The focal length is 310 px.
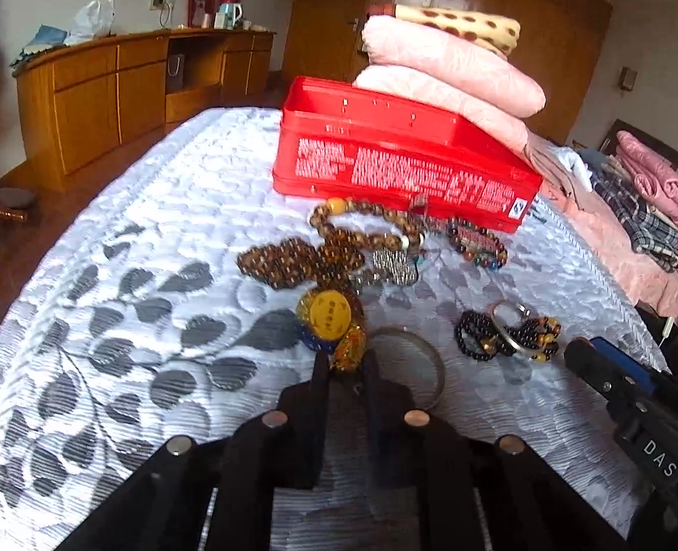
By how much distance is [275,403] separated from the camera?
11.7 centimetres

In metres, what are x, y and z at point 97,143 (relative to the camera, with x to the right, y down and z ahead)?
(-1.162, -0.645, 1.064)

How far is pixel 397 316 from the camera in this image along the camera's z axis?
0.167 metres

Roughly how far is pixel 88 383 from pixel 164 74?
1.879m

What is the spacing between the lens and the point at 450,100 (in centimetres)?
85.3

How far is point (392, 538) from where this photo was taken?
0.267 ft

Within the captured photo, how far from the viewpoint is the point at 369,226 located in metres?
0.230

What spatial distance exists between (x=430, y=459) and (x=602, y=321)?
26.5cm

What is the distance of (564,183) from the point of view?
2.468ft

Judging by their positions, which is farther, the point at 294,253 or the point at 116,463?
the point at 294,253

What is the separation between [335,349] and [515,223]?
9.21 inches

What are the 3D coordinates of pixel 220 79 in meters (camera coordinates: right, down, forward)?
(-0.865, -1.432, 1.822)

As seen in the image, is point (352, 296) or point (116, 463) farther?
point (352, 296)

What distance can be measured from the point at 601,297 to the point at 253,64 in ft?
9.184

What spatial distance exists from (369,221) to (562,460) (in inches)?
8.21

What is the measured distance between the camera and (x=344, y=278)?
0.175 meters

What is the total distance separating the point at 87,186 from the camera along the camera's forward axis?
102.5 centimetres

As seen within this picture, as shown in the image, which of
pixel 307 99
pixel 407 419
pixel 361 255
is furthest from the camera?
pixel 307 99

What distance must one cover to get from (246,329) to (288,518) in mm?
86

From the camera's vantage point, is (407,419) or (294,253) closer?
(407,419)

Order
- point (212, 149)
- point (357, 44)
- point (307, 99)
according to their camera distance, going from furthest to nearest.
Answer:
1. point (357, 44)
2. point (307, 99)
3. point (212, 149)

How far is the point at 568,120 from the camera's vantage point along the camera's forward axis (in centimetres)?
244.8

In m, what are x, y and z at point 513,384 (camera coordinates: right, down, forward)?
(0.096, 0.060, 0.145)
